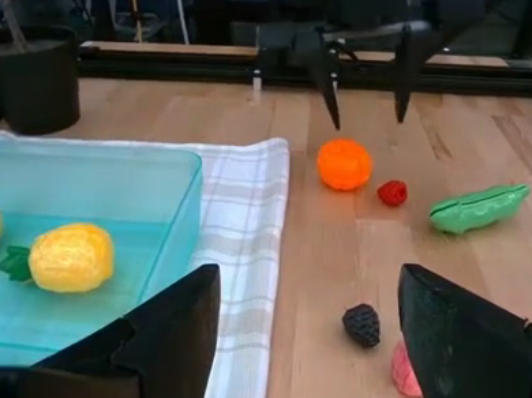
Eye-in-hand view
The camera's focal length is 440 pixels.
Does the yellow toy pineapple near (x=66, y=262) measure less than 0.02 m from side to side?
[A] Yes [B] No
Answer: [B] No
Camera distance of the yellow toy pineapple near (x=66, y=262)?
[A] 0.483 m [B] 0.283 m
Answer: [B] 0.283 m
